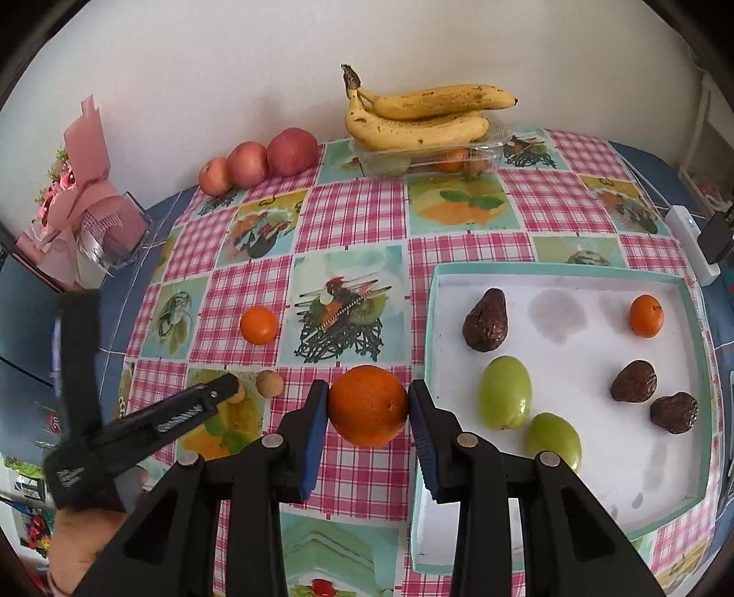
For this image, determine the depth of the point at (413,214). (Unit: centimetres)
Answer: Somewhere near 27.5 centimetres.
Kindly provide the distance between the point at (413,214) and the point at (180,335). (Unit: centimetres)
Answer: 30.6 centimetres
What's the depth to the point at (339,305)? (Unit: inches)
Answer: Looks like 10.1 inches.
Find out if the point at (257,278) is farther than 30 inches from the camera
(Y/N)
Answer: N
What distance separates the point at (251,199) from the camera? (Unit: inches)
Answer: Maybe 14.8 inches.
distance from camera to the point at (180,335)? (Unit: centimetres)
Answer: Depth: 29.1 centimetres.
